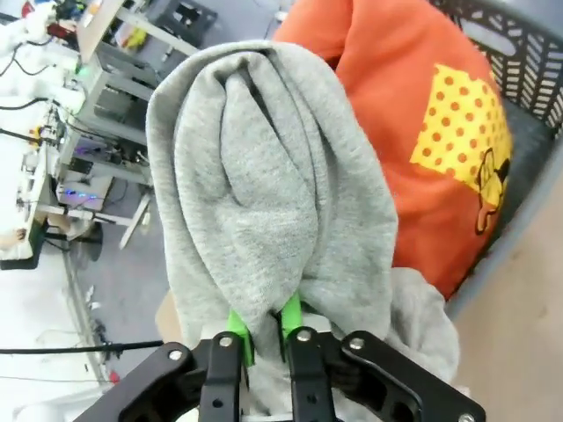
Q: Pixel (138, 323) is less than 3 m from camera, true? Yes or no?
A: Yes
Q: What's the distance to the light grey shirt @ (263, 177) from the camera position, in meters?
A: 0.105 m
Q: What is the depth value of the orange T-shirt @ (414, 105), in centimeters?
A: 19.0 cm
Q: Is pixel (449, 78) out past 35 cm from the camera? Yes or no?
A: No
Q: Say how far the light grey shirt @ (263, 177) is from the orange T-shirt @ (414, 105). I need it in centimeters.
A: 14.1 cm
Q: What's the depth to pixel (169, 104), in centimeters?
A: 10.7 cm
